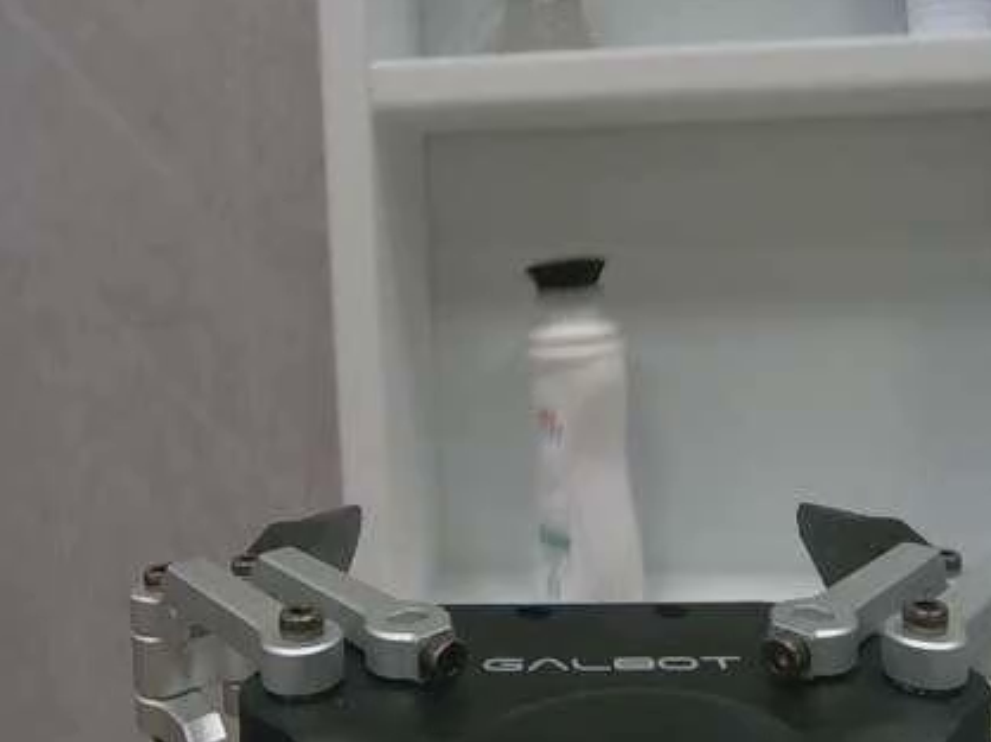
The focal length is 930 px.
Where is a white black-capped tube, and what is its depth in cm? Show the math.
Location: (574, 442)
Edge pixels: (539, 433), (627, 426)
Apparent size = sqrt((627 - 539)**2 + (433 - 426)**2) = 88 px
Real size ~ 3.5 cm
Depth = focal length * real size / apparent size = 930 * 3.5 / 88 = 37.0 cm
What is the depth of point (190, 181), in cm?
45.6
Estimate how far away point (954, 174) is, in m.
0.410
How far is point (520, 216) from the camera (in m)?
0.433
